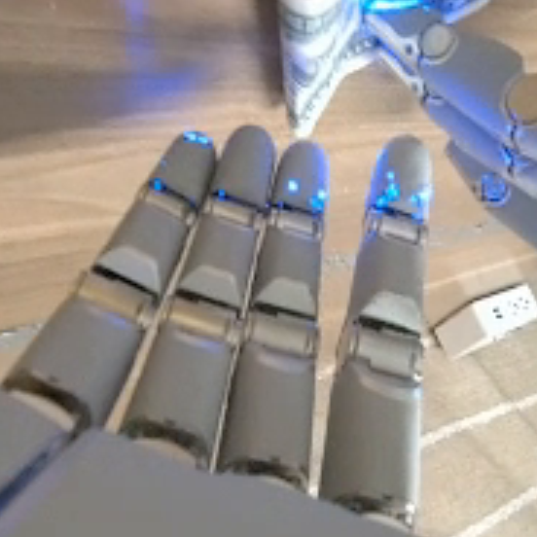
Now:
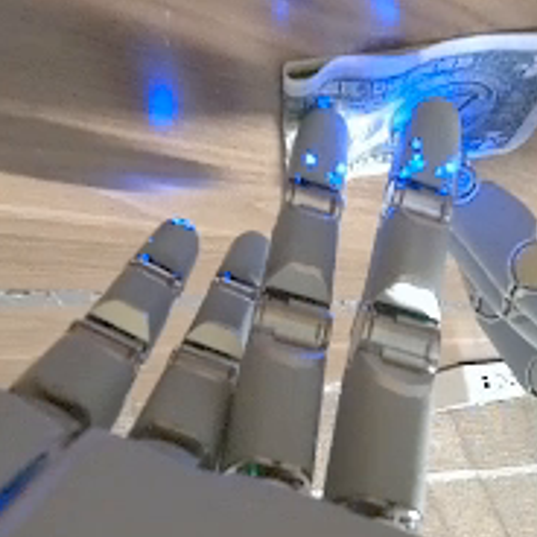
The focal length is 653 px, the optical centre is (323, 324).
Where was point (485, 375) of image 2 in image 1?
[496, 306]
